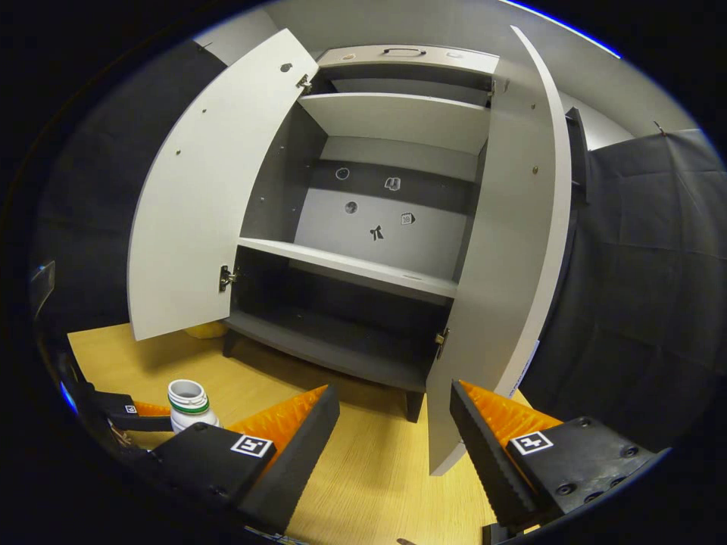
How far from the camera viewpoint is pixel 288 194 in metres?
0.62

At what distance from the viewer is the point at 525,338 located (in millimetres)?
140

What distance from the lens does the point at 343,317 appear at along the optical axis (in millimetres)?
747

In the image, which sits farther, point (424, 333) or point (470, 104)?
point (424, 333)

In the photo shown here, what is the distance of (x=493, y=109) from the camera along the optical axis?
12.72 inches

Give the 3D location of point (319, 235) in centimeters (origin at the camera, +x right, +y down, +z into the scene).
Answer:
(-13.5, -12.8, 71.4)

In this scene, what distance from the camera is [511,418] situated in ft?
0.26

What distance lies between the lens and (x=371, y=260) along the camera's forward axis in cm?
68.2

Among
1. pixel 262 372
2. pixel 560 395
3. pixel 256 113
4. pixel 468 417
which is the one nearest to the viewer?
pixel 468 417

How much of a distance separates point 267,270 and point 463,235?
0.56 meters

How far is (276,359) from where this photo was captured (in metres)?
0.63

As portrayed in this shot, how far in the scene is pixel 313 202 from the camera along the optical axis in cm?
71.1

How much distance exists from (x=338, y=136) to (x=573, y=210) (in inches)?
45.15

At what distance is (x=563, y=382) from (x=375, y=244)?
3.442 feet

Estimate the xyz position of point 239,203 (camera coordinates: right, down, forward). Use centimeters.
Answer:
(-27.1, -16.9, 45.5)

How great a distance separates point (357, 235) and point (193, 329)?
58.9 cm

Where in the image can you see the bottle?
(190, 405)

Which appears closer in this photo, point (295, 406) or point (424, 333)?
point (295, 406)
